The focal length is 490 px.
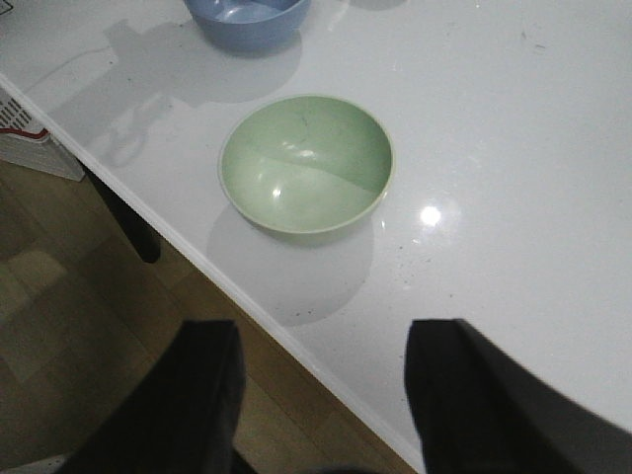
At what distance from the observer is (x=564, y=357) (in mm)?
342

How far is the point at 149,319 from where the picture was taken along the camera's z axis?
1.18m

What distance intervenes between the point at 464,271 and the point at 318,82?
0.788 feet

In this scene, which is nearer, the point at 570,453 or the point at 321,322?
the point at 570,453

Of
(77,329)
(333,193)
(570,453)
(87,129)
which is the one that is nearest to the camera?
(570,453)

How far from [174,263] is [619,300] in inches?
42.12

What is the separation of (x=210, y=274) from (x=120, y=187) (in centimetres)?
12.5

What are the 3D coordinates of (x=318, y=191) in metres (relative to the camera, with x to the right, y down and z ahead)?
(0.005, -0.029, 0.410)

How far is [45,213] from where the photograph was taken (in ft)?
4.45

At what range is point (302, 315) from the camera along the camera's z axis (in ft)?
1.20

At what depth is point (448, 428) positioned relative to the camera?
0.08 m

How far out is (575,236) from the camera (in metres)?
0.39

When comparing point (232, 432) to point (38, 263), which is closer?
point (232, 432)

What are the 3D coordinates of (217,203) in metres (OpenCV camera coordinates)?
(-0.082, -0.019, 0.420)

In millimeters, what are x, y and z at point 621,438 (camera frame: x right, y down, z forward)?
(43, 30, 69)

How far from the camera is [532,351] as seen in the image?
1.131 ft

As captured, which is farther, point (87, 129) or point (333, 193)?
point (87, 129)

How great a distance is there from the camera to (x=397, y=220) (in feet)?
1.32

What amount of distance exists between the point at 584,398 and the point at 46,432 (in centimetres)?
110.5

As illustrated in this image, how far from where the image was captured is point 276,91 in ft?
1.60

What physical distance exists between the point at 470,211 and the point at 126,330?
0.99 meters

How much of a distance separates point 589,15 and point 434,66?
0.617 feet

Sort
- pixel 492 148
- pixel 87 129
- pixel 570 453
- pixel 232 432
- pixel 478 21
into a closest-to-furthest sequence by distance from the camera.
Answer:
pixel 570 453, pixel 232 432, pixel 492 148, pixel 87 129, pixel 478 21
